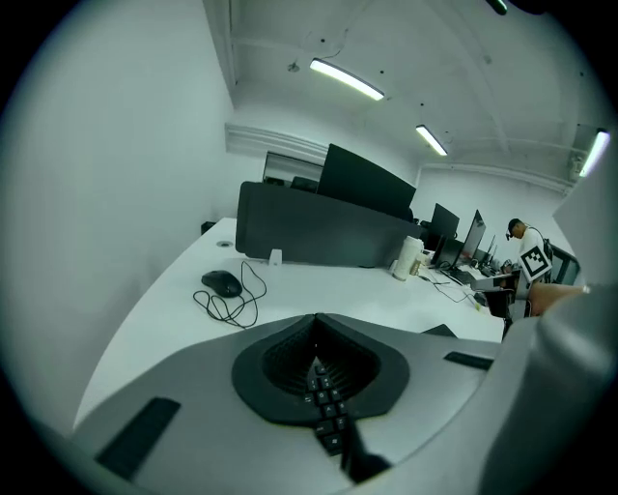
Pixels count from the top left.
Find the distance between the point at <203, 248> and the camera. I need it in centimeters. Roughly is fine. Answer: 45
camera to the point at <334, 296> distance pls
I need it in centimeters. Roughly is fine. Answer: 39
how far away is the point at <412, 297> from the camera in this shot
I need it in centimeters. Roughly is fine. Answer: 47
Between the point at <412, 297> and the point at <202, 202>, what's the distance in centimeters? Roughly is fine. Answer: 266
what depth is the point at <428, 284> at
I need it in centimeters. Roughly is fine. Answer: 60
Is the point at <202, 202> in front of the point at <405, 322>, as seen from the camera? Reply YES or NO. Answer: NO
